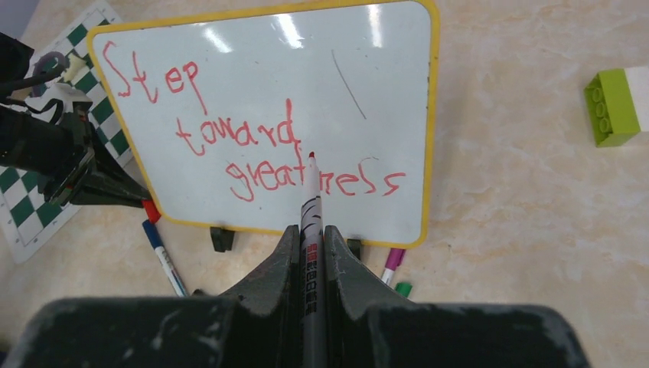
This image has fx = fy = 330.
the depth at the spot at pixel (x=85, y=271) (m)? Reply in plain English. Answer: From the viewpoint of this photo, the spot at pixel (x=85, y=271) is 0.426 metres away.
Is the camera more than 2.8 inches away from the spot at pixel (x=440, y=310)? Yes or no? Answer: no
